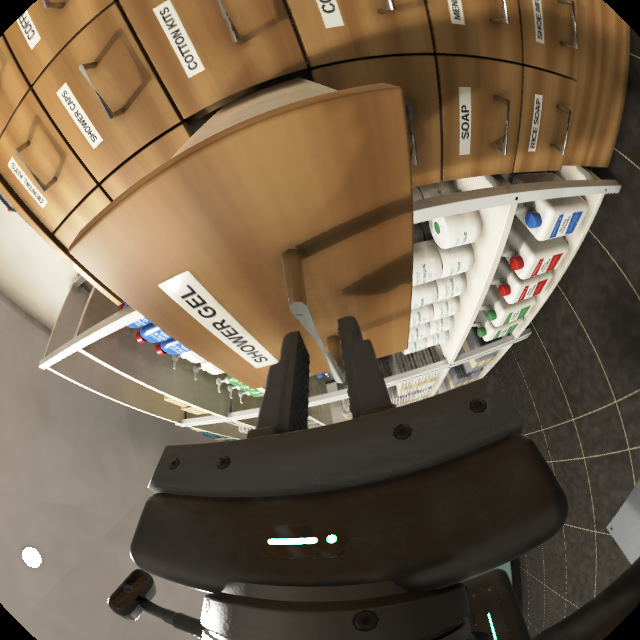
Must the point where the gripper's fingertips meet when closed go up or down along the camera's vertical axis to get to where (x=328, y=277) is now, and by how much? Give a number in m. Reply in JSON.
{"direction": "up", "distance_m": 0.034}

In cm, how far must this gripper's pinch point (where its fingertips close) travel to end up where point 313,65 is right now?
31.6

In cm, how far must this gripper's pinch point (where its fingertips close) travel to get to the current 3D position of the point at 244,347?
6.6

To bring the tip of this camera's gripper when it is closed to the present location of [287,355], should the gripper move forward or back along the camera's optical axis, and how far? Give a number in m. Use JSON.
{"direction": "back", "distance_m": 0.025}

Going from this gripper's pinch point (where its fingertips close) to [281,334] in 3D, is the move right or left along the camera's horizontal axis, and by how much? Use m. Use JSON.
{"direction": "left", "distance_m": 0.029}

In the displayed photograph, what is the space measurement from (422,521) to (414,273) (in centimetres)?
62.2

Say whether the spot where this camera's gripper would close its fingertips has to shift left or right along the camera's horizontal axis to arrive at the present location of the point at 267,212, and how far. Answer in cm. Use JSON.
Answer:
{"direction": "left", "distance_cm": 2.3}

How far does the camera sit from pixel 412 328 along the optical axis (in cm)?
87.1

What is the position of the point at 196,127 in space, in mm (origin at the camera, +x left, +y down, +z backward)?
(185, -288, -278)

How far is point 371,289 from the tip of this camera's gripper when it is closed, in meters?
0.04

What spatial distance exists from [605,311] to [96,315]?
5.442 ft

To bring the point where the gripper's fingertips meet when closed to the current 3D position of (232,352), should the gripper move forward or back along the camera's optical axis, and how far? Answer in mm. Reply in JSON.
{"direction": "forward", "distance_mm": 34}

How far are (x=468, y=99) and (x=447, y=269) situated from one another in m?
0.43

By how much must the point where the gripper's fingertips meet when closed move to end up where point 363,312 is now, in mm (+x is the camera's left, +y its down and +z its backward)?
(-28, -16, -18)

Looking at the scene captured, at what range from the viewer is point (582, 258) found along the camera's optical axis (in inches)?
21.29

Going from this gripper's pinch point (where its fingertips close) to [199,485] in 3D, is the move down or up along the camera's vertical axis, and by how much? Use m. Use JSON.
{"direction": "down", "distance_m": 0.036}

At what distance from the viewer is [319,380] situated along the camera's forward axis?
6.194ft

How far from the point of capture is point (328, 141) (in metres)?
0.08

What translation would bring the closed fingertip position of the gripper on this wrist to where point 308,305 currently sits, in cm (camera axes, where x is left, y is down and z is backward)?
(0.9, -2.0, -0.2)

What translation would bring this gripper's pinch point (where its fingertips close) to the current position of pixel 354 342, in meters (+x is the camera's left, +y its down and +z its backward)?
(-0.014, 0.000, 0.034)
